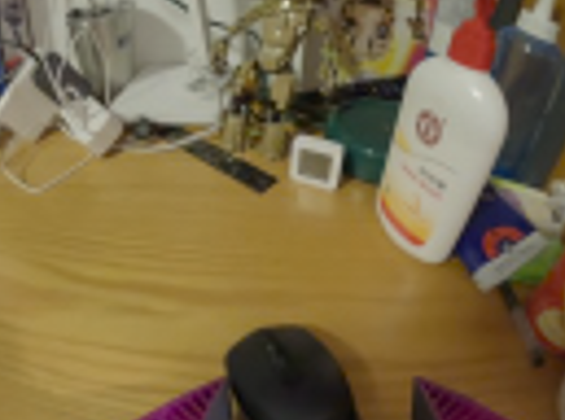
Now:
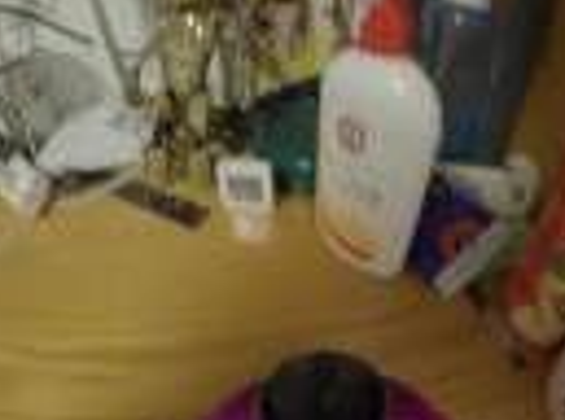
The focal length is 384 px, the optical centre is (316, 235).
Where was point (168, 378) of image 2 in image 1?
[217, 319]
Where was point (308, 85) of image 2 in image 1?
[379, 85]
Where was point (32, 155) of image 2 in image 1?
[106, 100]
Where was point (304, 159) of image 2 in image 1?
[371, 148]
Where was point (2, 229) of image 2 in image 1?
[63, 163]
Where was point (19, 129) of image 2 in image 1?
[96, 73]
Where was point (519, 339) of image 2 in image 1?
[540, 339]
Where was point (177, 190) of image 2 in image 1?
[247, 156]
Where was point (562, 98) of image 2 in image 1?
out of view
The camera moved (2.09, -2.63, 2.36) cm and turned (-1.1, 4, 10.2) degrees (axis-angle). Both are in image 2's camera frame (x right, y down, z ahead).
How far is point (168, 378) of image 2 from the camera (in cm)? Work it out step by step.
Match in image 1: (217, 319)
Lens distortion: too large to triangulate
Estimated depth ≈ 21.4 cm
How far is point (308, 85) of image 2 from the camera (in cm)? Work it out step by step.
Match in image 1: (379, 85)
Lens distortion: too large to triangulate
Estimated depth ≈ 39.6 cm
